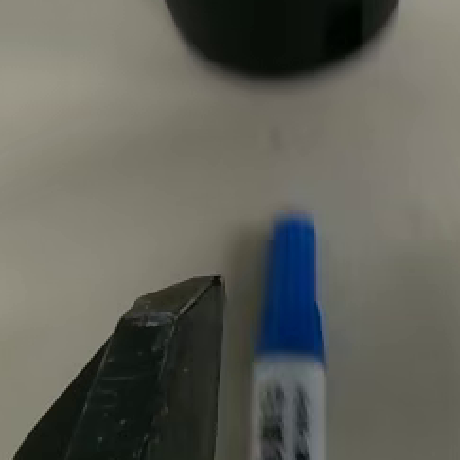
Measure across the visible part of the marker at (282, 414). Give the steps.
Physical span ≈ 1.1 cm
Edge pixels: (252, 414), (324, 414)
Span in pixels = 324 − 252 = 72 px
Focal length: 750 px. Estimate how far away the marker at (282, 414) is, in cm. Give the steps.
Distance = focal length × physical span / span in pixels = 750 × 1.1 / 72 = 11.5 cm
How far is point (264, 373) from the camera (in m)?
0.117
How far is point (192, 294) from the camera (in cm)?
9.1
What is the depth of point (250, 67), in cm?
15.5
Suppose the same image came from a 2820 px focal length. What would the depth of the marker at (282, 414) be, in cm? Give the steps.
Distance = focal length × physical span / span in pixels = 2820 × 1.1 / 72 = 43.1 cm
